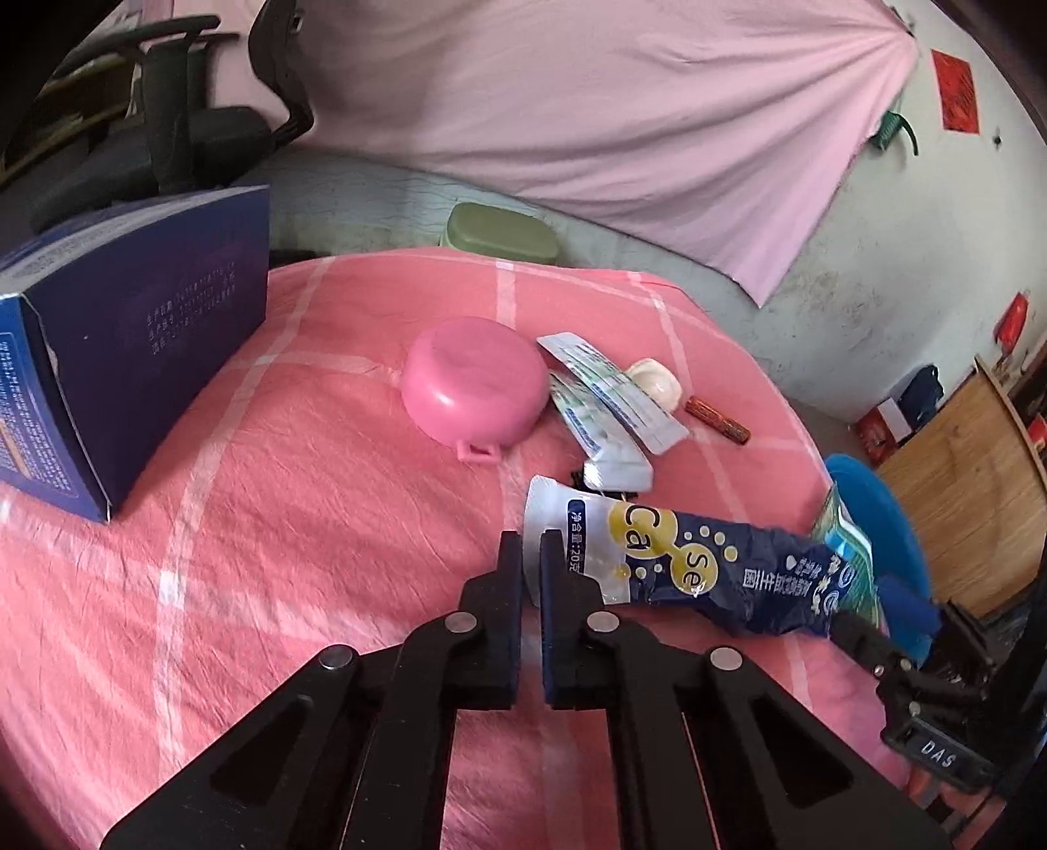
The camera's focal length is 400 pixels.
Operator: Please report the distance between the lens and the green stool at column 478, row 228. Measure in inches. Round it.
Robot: Around 28 in.
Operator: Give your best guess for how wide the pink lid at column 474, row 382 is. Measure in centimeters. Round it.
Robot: Around 5 cm.
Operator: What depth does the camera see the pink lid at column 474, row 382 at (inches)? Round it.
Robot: Around 5 in.
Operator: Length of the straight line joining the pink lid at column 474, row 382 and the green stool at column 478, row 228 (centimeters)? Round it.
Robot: Around 70 cm.
